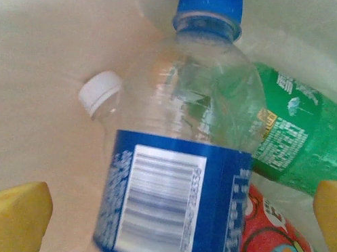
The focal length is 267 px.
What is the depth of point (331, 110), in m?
0.142
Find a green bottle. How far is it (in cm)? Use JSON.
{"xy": [313, 135], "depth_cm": 13.4}
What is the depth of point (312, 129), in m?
0.134
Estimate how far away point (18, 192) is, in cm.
8.1
